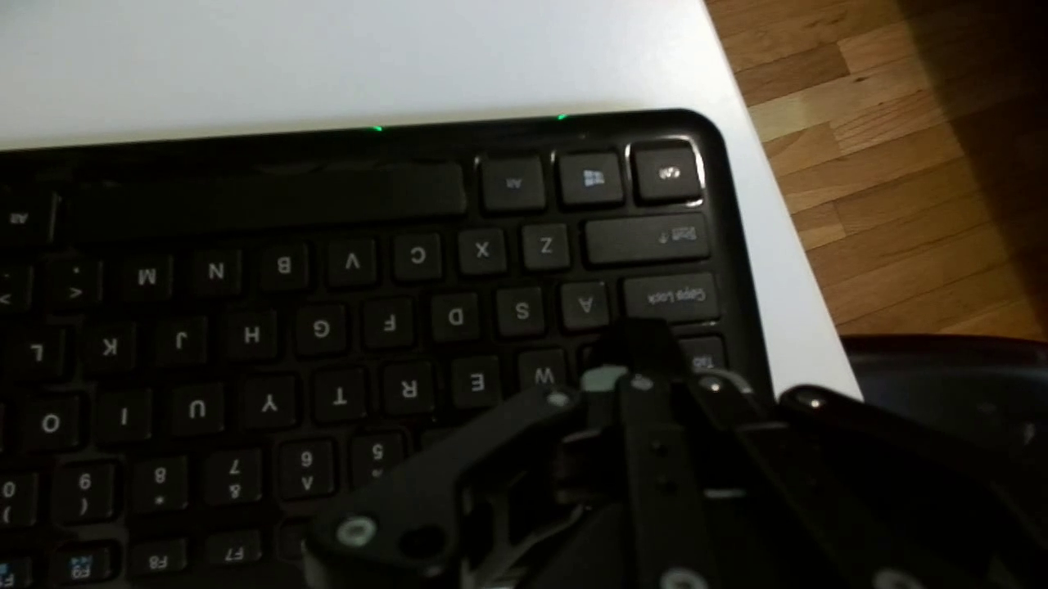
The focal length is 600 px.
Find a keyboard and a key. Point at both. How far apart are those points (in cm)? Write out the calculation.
Keyboard: pixel (285, 295), depth ~ 17.2 cm
Key: pixel (85, 481), depth ~ 15.9 cm
Difference across the image ~ 6.8 cm
Depth difference = 17.2 - 15.9 = 1.3 cm
Distance = sqrt(difference across the image**2 + depth difference**2) = sqrt(6.8**2 + 1.3**2) = 6.9 cm
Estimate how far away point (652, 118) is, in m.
0.19
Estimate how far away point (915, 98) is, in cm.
101.7
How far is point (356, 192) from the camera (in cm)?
17.8
